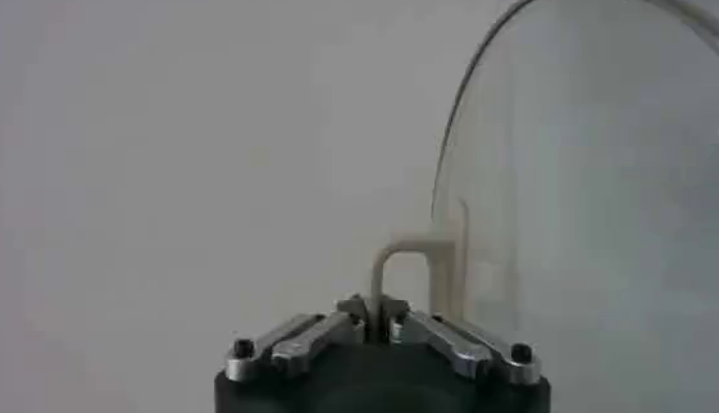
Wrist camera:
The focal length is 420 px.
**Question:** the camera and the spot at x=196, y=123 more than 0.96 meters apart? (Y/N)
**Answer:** N

